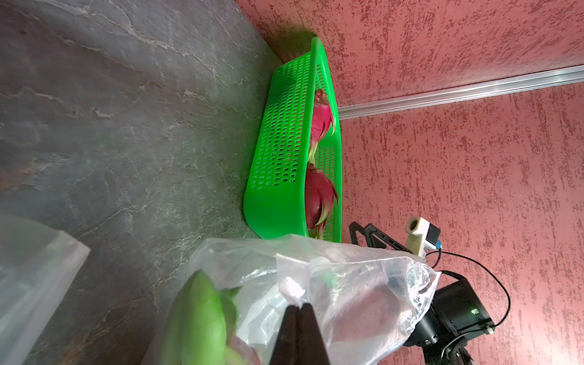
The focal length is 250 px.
- farther item, pixel (397, 130) vs pixel (192, 161): pixel (397, 130)
- range to pixel (81, 333): 16.0 cm
- pixel (501, 127) → pixel (490, 30) length: 37.3 cm
